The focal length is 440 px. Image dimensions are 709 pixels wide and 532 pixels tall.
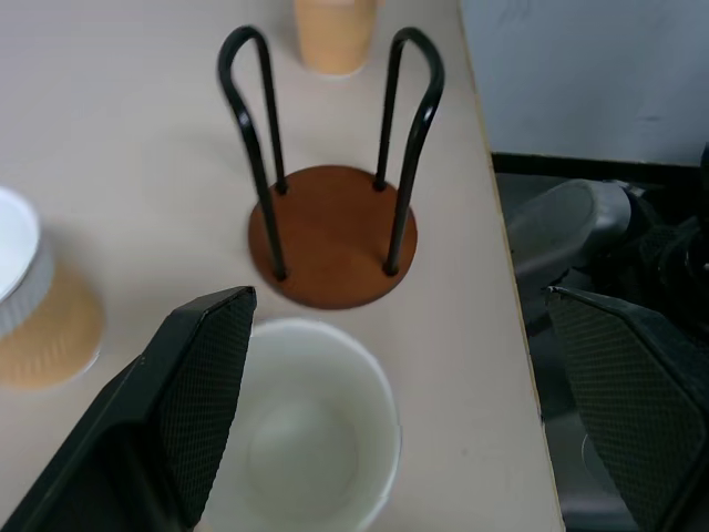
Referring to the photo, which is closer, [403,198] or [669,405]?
[669,405]

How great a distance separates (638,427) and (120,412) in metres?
0.08

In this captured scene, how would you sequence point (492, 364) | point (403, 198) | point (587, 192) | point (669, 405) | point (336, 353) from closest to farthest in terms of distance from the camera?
point (669, 405), point (336, 353), point (403, 198), point (492, 364), point (587, 192)

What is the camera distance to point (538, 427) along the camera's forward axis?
0.23m

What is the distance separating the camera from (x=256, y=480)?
213 millimetres

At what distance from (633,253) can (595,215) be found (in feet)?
0.15

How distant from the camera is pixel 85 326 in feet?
0.71

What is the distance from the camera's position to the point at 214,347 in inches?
3.08

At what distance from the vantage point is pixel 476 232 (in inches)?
11.44

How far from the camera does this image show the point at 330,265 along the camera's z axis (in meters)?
0.26

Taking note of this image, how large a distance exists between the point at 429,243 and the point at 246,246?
0.385 feet

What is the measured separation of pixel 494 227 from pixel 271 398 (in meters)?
0.18

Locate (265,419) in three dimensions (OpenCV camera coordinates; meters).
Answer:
(-0.046, 0.078, 0.224)

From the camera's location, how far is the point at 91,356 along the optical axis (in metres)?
0.23

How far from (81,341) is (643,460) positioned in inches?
9.24

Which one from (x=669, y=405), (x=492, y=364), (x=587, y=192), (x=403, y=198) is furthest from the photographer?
(x=587, y=192)

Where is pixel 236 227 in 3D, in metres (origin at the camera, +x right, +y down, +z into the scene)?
(-0.077, -0.026, 0.285)

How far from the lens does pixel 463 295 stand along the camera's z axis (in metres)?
0.27

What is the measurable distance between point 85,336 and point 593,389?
0.743ft

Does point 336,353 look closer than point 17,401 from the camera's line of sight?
Yes

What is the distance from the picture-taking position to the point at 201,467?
7.1cm

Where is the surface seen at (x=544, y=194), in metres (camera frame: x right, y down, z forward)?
(0.193, -0.075, 0.443)

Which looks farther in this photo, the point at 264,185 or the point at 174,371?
the point at 264,185
